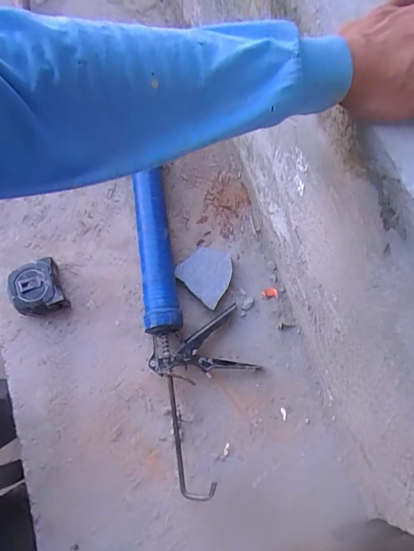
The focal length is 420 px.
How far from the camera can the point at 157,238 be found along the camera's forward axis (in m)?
0.688

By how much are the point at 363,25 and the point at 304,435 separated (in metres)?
0.539

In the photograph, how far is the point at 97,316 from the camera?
2.281ft

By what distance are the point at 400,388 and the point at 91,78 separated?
0.406m

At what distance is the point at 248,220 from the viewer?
0.759 meters

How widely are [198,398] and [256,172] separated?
1.225 feet

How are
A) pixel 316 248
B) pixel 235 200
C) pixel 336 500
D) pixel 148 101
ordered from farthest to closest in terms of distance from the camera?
pixel 235 200, pixel 336 500, pixel 316 248, pixel 148 101

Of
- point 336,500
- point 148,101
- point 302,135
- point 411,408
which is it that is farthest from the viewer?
point 336,500

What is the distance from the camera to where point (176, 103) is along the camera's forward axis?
11.77 inches

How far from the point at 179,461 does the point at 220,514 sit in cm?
9.3

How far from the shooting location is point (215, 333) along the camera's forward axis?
68.8 cm

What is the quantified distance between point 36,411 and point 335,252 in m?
0.498

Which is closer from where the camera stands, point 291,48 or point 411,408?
point 291,48

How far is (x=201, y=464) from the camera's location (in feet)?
2.058

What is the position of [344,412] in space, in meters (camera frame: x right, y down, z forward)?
(0.199, 0.199, 0.616)

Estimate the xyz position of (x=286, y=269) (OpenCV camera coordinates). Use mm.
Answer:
(128, -10, 687)

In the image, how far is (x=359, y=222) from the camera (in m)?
0.420

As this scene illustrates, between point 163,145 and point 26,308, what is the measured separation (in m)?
0.463

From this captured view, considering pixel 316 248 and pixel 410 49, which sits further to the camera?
pixel 316 248

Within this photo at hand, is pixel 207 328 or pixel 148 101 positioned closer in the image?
pixel 148 101

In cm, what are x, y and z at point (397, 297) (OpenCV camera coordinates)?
(17.8, 2.0, 39.8)

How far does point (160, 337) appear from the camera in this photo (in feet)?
2.153

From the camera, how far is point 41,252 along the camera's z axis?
2.402 ft
